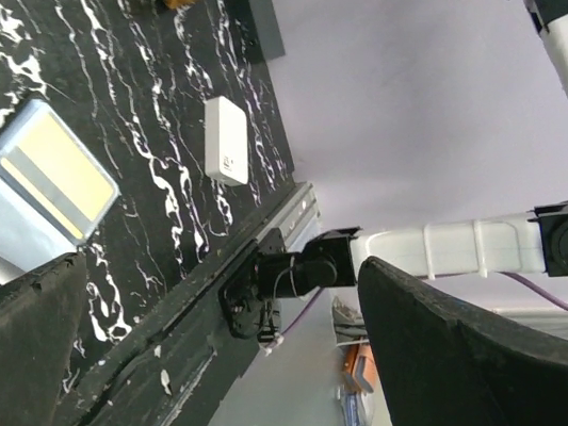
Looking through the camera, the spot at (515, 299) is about 835 mm away.
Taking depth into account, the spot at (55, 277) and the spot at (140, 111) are 371 mm apart.
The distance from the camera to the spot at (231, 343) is 564 mm.
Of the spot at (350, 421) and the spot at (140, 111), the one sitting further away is the spot at (350, 421).
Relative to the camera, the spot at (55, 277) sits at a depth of 117 mm.
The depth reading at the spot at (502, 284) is 834 mm.
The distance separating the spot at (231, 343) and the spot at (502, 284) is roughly 512 mm.
